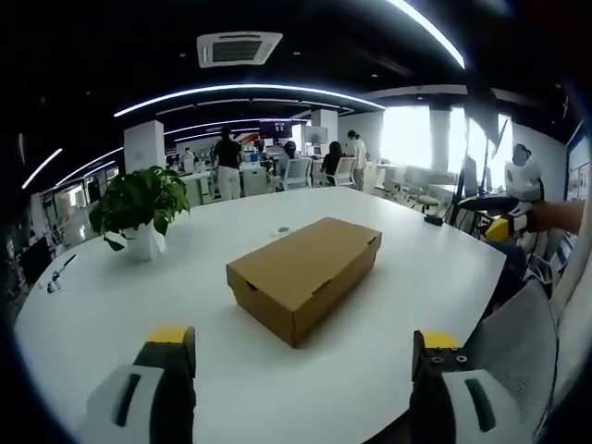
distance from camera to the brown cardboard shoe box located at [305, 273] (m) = 0.292
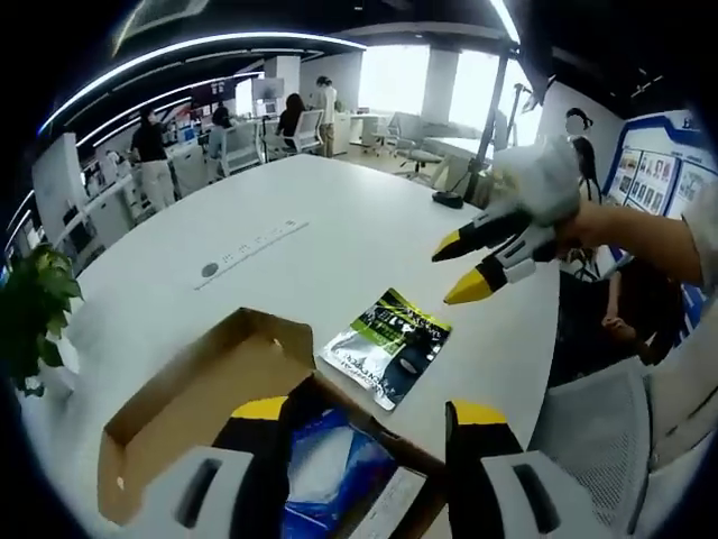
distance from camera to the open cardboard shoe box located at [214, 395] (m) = 0.207
